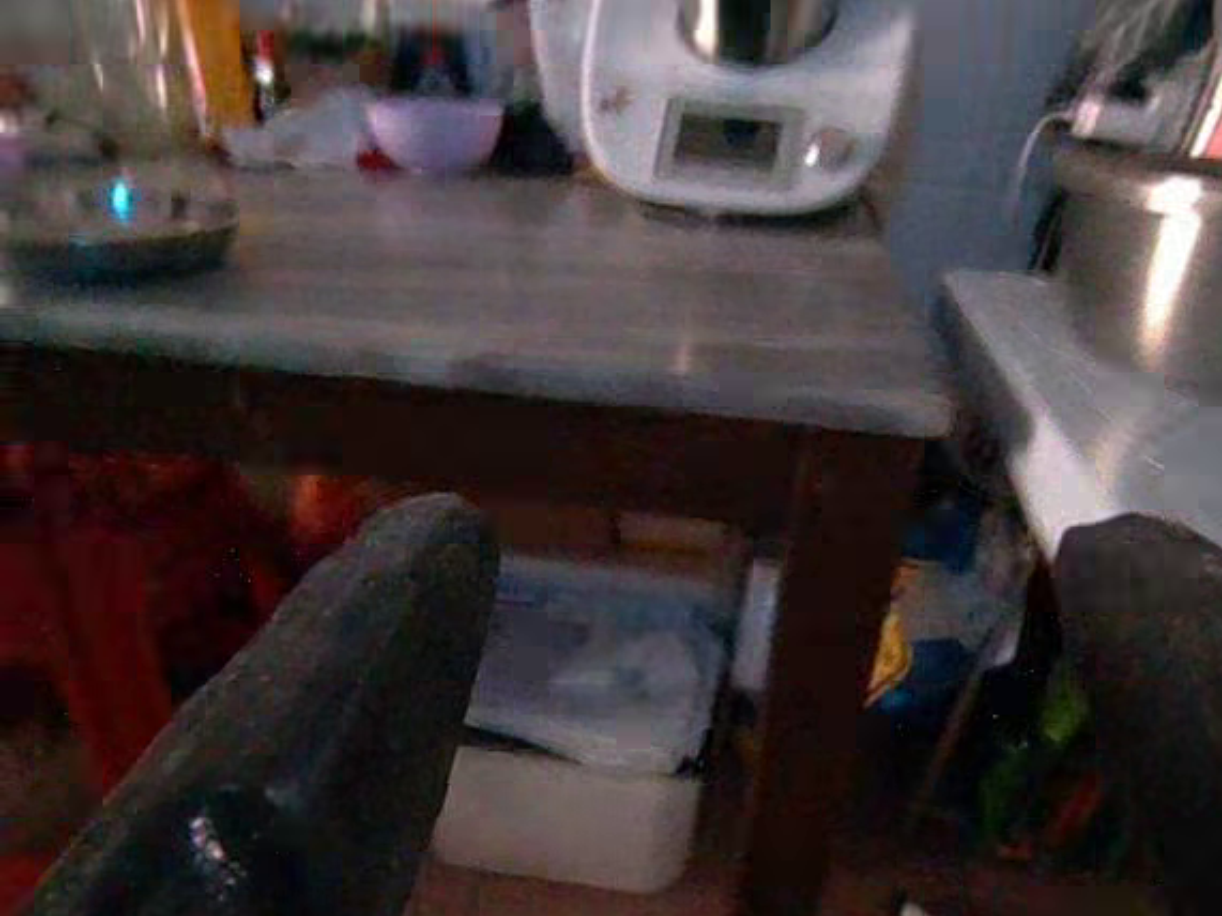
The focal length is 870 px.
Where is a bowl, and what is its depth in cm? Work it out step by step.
Pixel: (431, 135)
Edges: (373, 134), (499, 134)
Size in the image = 499 - 373 = 126 px
Actual size ~ 12.6 cm
Depth = focal length * actual size / size in the image = 870 * 12.6 / 126 = 87.0 cm
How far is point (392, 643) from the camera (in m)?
0.071
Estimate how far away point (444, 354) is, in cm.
43.1
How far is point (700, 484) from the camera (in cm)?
47.7
